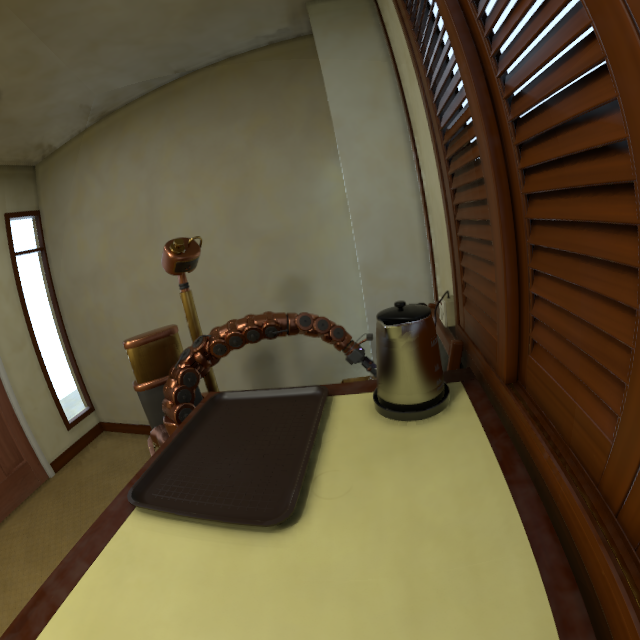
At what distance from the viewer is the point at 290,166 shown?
1.678 meters

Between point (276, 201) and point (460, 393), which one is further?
point (276, 201)

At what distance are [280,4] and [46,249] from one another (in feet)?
8.316

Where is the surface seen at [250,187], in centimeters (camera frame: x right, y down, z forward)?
(-39.1, -74.6, 174.4)

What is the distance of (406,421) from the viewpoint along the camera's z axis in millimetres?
639

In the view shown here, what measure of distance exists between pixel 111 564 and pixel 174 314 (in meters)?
1.870

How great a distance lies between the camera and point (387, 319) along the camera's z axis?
2.108ft

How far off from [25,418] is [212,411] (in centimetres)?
221.9

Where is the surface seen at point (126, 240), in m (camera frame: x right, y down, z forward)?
(-1.318, -0.542, 1.957)

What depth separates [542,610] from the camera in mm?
201

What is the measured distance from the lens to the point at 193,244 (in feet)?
3.950

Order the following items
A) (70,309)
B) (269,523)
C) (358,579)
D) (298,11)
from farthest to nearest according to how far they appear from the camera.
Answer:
(70,309) → (298,11) → (269,523) → (358,579)

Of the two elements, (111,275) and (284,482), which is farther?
(111,275)

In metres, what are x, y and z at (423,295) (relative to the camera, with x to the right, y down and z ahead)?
(0.466, -0.110, 1.447)

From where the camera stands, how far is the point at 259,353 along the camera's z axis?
6.658 ft

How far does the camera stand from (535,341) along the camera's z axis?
52.5cm

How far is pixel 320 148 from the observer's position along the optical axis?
5.335ft

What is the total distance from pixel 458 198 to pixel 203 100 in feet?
5.555

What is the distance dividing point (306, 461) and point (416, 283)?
1081 millimetres

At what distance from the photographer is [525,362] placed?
55.0 cm

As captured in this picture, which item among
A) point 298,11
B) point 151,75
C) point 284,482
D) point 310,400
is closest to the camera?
point 284,482

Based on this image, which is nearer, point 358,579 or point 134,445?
point 358,579

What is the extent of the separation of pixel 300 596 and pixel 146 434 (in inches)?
103.66
